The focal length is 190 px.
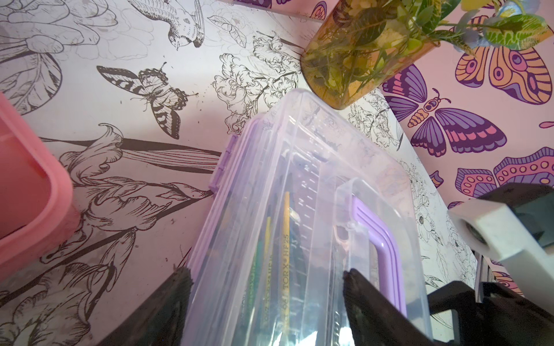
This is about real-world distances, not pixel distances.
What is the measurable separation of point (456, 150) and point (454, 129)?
0.166 feet

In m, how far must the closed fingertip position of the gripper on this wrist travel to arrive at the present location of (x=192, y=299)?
0.05

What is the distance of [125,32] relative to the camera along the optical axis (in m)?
0.22

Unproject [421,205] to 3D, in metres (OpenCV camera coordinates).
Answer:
(0.357, 0.079, 0.451)

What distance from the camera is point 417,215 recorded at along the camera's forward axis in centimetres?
43.0

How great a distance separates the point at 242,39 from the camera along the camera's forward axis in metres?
0.32

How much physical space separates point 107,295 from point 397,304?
0.808ft

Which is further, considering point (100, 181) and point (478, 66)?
point (478, 66)

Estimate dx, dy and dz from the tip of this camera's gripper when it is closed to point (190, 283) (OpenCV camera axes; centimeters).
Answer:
(-3.8, 0.2, 0.1)

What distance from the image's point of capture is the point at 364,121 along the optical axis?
44.3cm

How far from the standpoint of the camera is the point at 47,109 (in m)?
0.16

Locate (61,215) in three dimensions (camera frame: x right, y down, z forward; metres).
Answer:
(-0.101, 0.021, 0.095)

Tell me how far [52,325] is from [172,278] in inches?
4.59

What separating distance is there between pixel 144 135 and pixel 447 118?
0.66m

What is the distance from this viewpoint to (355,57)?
325 millimetres

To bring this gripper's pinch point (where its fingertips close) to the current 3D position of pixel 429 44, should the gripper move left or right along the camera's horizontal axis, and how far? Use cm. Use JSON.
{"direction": "right", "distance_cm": 22.7}

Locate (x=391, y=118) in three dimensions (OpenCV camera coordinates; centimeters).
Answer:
(33.9, -13.0, 52.9)

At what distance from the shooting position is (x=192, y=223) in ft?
0.62

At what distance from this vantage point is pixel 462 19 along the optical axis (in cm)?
26.0

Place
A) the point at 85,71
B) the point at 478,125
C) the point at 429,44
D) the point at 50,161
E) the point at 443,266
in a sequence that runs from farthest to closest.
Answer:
the point at 478,125 → the point at 443,266 → the point at 429,44 → the point at 85,71 → the point at 50,161

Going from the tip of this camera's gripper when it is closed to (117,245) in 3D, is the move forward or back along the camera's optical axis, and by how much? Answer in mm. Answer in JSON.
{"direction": "forward", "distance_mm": 59}

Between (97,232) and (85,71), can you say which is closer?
(97,232)

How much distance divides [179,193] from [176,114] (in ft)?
0.28

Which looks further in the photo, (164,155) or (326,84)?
(326,84)

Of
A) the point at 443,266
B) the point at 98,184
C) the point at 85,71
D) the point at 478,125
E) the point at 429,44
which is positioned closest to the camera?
the point at 98,184

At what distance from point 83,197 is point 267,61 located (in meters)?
0.30

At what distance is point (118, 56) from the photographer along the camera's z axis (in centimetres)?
20.4
